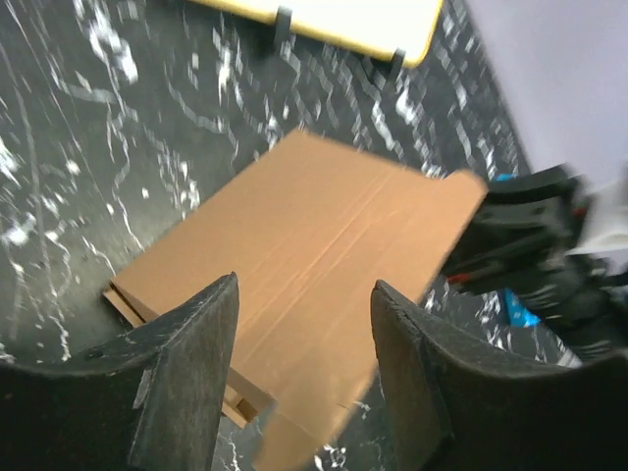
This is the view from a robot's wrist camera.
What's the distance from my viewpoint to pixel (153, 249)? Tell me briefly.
From where the picture was taken, pixel (153, 249) is about 9.7 inches away.
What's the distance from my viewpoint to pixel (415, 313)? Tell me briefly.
From where the picture was taken, pixel (415, 313) is about 4.1 inches away.
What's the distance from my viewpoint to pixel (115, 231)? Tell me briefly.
From where the picture was taken, pixel (115, 231) is about 10.6 inches away.
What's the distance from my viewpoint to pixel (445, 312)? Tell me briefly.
From where the picture was taken, pixel (445, 312) is about 17.4 inches away.
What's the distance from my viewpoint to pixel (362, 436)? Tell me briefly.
From where the picture was taken, pixel (362, 436) is about 13.8 inches away.
